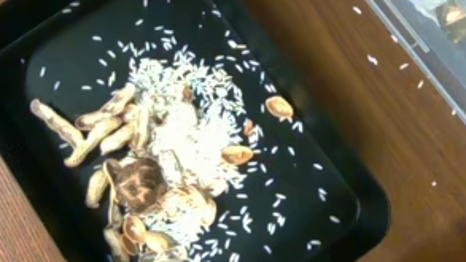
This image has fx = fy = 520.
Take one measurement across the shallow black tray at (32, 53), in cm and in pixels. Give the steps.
Actual size ≈ 19.1 cm
Opposite edges: (45, 225), (286, 65)
Size in the image = sqrt((286 - 45)^2 + (225 - 65)^2) = 289 px
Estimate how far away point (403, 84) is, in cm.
38.0
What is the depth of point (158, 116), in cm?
37.2
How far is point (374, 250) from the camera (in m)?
0.358
